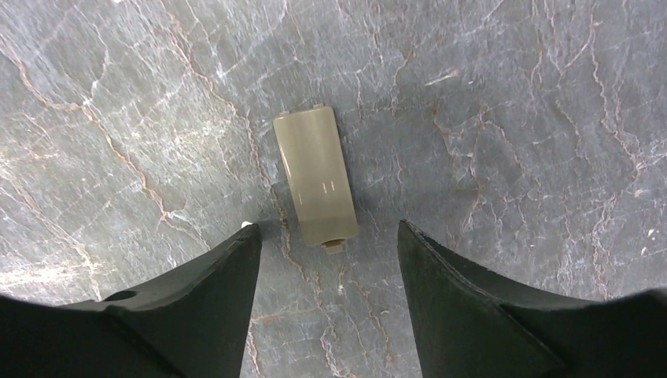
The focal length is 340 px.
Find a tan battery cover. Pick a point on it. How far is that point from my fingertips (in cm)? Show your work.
Where the fingertips would meet: at (328, 229), depth ~ 14.9 cm
Tan battery cover: at (315, 172), depth ~ 13.8 cm
Ahead = object depth - fingertip depth = 13.8 - 14.9 = -1.1 cm
Right of the fingertips ~ -0.5 cm
Down from the fingertips ~ -2.4 cm
Total distance = sqrt(ahead**2 + right**2 + down**2) = sqrt((-1.1)**2 + (-0.5)**2 + (-2.4)**2) = 2.7 cm
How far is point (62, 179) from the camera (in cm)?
13.9
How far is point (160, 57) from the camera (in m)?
0.122
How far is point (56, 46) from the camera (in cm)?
11.9
